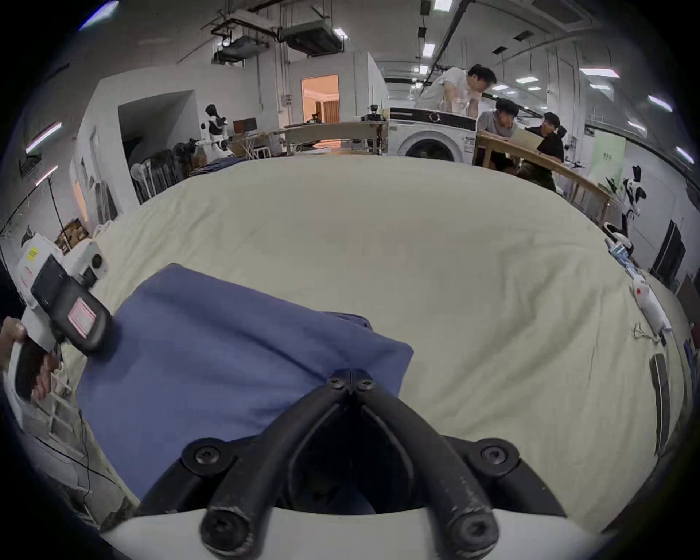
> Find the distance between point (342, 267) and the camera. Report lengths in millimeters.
Approximately 196 mm.
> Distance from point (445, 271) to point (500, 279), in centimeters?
Approximately 6.2 cm.
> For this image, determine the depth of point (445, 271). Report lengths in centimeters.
Approximately 18.7 cm.
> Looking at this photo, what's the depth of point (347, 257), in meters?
Approximately 0.207 m.
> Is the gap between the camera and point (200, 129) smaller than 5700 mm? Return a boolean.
True
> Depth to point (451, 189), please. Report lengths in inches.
Approximately 15.4 in.
